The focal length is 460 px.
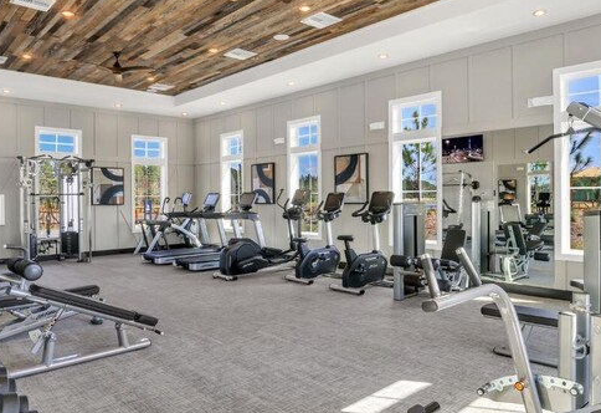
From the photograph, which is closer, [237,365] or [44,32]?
[237,365]

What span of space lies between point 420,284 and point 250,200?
3561 mm

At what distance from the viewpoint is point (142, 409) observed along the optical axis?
112 inches

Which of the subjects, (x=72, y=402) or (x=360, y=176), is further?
(x=360, y=176)

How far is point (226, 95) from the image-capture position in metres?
9.66

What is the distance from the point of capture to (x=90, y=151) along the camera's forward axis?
10585mm

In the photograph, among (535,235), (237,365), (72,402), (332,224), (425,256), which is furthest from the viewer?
(332,224)

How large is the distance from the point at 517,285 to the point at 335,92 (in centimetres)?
458

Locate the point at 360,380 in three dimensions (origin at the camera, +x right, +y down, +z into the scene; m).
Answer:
(0.42, 1.21, 3.25)

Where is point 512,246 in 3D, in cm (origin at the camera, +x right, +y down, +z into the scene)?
(283, 54, 618)

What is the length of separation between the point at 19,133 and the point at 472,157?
894 cm

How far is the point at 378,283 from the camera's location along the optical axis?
6616 mm

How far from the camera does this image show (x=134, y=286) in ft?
22.4

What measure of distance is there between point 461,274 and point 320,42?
4.08 metres

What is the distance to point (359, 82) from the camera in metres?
8.16

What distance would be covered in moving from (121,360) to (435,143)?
17.5 feet

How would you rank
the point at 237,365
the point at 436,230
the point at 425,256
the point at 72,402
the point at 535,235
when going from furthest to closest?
the point at 436,230 > the point at 535,235 > the point at 237,365 > the point at 72,402 > the point at 425,256

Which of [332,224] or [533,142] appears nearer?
[533,142]

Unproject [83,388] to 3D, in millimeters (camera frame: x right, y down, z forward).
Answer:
(-1469, 1233, 3160)

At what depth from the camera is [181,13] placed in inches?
237

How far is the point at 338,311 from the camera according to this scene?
5.22 metres

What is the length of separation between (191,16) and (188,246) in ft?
20.0

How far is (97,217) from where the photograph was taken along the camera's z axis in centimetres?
1066
